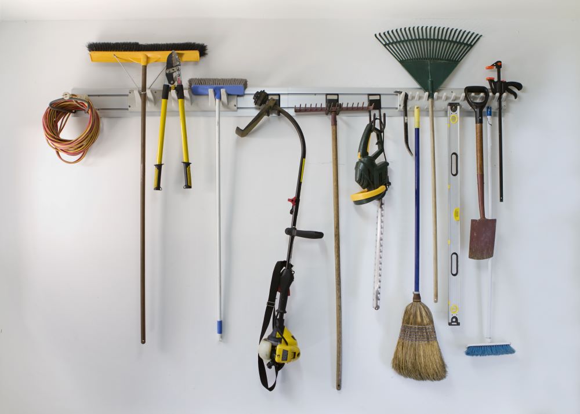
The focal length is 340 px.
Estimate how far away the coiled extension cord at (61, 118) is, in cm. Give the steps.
Opposite edges: (71, 94), (71, 163)
Physical size ≈ 34.0 cm
Apparent size = 163 - 94 = 69 px
Depth = focal length * physical size / apparent size = 340 * 34.0 / 69 = 167.5 cm
